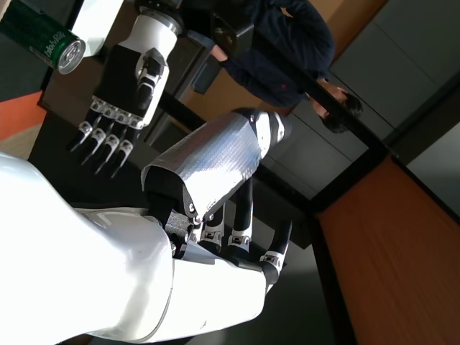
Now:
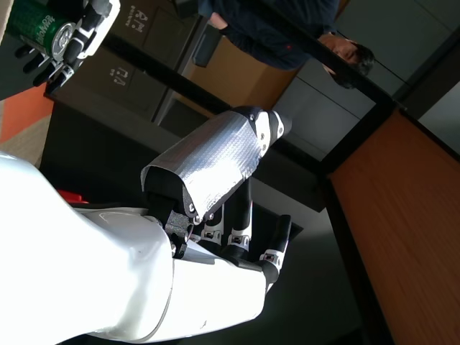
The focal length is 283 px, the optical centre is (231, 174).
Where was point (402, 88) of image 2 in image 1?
[391, 134]
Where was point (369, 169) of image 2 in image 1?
[358, 213]
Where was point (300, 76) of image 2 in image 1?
[294, 113]
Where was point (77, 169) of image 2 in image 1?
[61, 181]
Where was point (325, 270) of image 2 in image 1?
[305, 310]
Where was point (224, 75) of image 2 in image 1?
[221, 104]
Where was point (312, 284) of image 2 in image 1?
[291, 325]
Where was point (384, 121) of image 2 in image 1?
[376, 165]
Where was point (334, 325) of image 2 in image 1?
out of view
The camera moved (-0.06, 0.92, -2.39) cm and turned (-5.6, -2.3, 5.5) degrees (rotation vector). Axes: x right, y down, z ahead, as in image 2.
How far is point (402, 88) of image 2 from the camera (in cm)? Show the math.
Same point in image 1: (391, 134)
Lens distortion: small
With the camera's turn undone = (391, 134) rotated by (5.6, 2.3, -5.5) degrees = (404, 87)
Disparity in x = 404 - 402 = 2 px, too small to triangulate
Depth ~ 199.3 cm
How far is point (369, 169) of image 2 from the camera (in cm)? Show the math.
Same point in image 1: (358, 213)
Lens distortion: small
With the camera's turn undone = (358, 213) rotated by (5.6, 2.3, -5.5) degrees = (373, 173)
Disparity in x = 373 - 369 = 4 px, too small to triangulate
Depth ~ 74.5 cm
